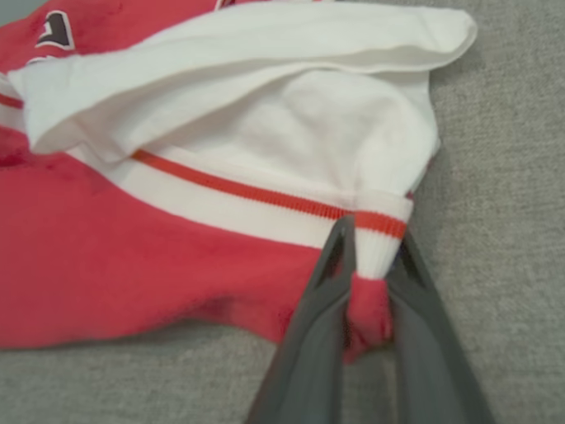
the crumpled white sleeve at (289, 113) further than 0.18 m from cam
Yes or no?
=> no
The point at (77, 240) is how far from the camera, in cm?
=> 13.6 cm
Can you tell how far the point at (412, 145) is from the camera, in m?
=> 0.093 m
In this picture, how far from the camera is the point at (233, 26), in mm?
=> 126 mm
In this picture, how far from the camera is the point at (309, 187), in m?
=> 0.107 m
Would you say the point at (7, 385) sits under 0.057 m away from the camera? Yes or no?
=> no
